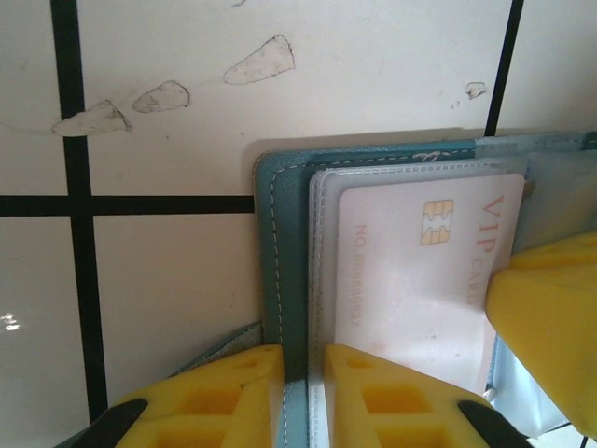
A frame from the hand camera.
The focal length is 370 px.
Prompt: Can you confirm the pale credit card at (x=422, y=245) lies to the right of the end effector?
Response: yes

Prompt: How far is the pale credit card beyond where the jaws currently end, along the gripper axis? (in centimeters)
Response: 1.3

